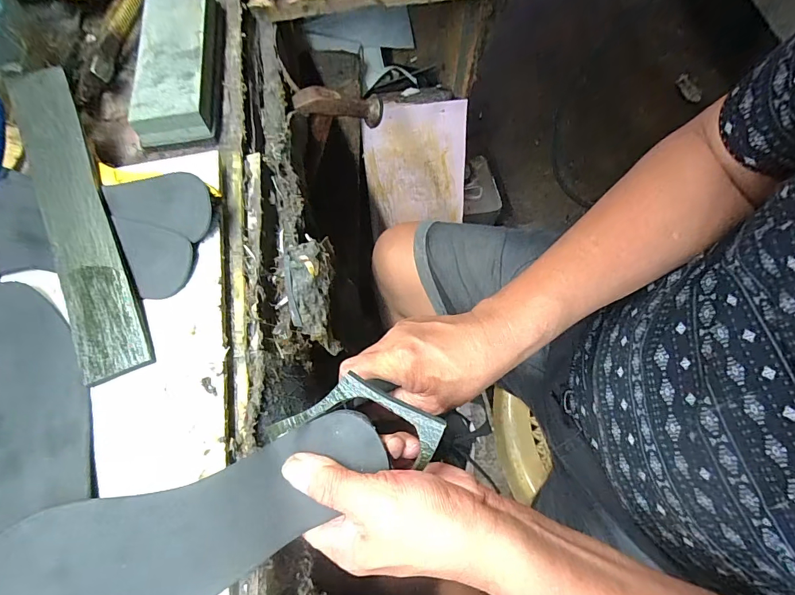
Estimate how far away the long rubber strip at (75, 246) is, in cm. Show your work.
Endpoints: (35, 71), (123, 376)
Physical span ≈ 23.4 cm
Apparent span = sqrt((123 - 35)^2 + (376 - 71)^2) = 317 px
Focal length ≈ 400 px
Distance from the camera = focal length * physical span / apparent span = 400 * 23.4 / 317 = 29.5 cm
